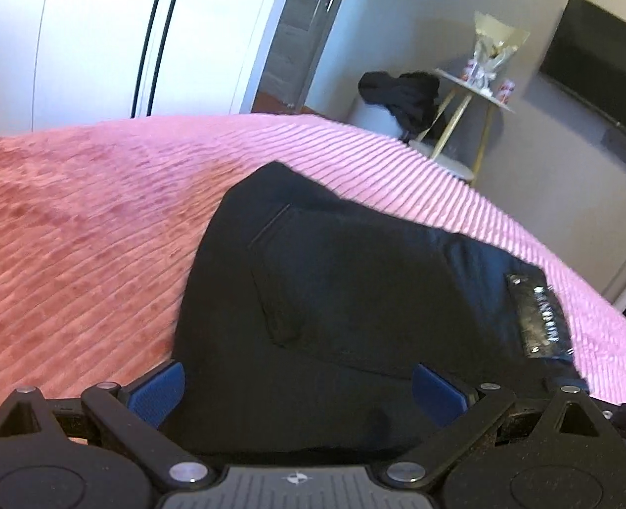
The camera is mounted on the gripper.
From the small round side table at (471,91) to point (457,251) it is one hundred fifty-four centimetres.
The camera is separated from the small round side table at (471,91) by one hundred fifty centimetres.
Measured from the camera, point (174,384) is twelve centimetres away.
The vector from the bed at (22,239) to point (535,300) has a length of forty-three centimetres.
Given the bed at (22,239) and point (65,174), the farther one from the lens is point (65,174).
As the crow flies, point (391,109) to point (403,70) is forty-eight centimetres.
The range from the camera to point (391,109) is one hundred eighty-six centimetres.
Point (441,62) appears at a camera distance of one hundred ninety centimetres.
